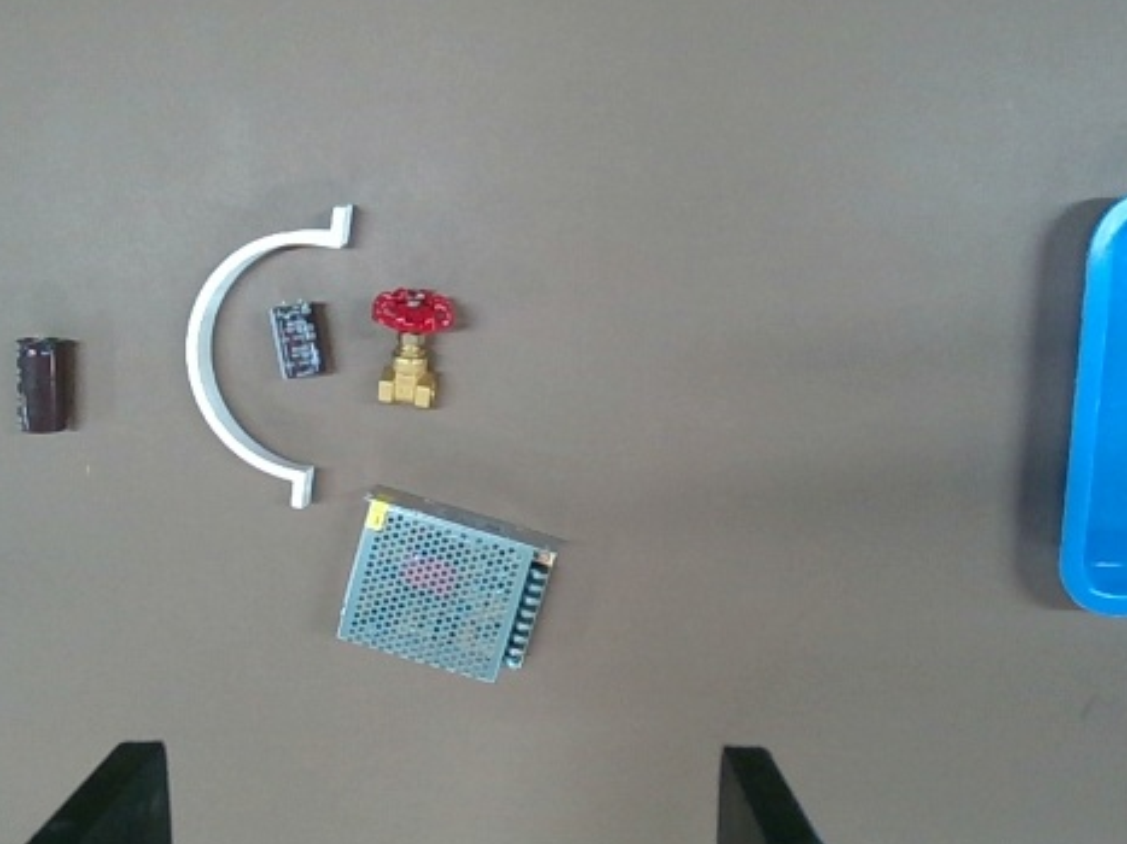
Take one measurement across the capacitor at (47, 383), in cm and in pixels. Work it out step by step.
Physical span ≈ 6.3 cm
Edge pixels: (47, 338), (47, 432)
Span in the image = 432 − 338 = 94 px
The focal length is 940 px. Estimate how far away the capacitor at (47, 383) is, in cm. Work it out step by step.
Depth = focal length × physical span ÷ span in the image = 940 × 6.3 ÷ 94 = 63.0 cm
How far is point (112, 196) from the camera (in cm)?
61.4
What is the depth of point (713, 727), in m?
0.65
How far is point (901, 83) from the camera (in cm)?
56.9
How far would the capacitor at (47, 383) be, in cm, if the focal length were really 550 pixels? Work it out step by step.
Depth = focal length × physical span ÷ span in the image = 550 × 6.3 ÷ 94 = 36.9 cm
